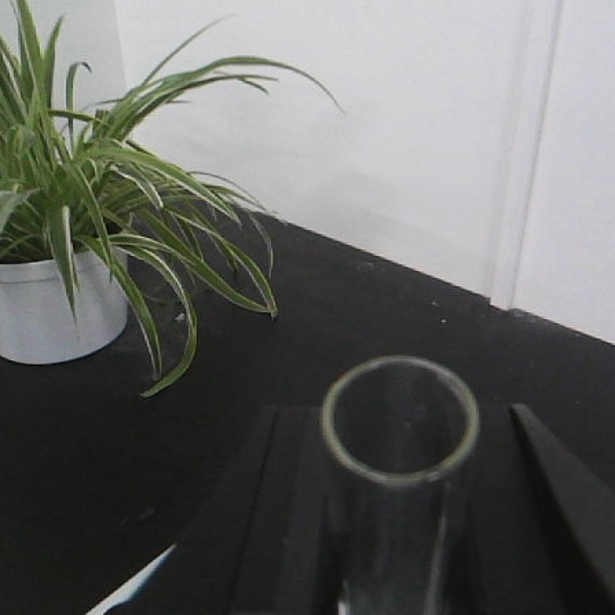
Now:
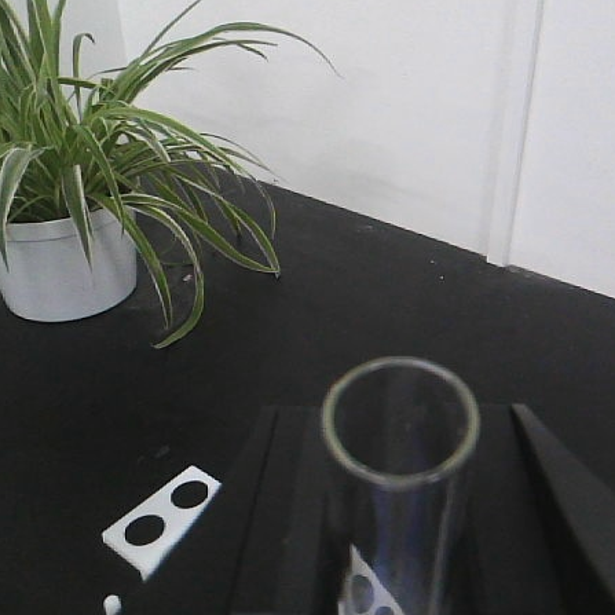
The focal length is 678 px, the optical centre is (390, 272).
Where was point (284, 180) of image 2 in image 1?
[282, 214]
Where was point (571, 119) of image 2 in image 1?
[581, 162]
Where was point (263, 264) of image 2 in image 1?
[259, 304]
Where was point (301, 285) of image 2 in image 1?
[298, 327]
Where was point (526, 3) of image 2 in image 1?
[536, 43]
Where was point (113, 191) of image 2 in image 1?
[101, 233]
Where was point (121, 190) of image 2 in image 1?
[111, 230]
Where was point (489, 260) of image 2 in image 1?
[493, 303]
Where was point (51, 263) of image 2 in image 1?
[36, 305]
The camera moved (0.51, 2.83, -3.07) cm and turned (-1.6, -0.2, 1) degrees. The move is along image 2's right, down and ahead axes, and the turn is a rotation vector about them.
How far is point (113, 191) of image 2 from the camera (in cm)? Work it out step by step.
Same point in image 1: (101, 233)
Lens distortion: small
Corrected for the turn = (101, 233) rotated by (1.6, 0.2, -1) degrees = (102, 219)
Parallax in y = 219 - 191 = 28 px
Pixels from centre = 219 - 272 = -53 px
Depth = (focal length * move down - pixels from centre * move ahead) / parallax = (678 * 2.83 - (-53) * (-3.07)) / 28 = (1918.74 - 162.71) / 28 = 1756.03 / 28 = 62.7 cm
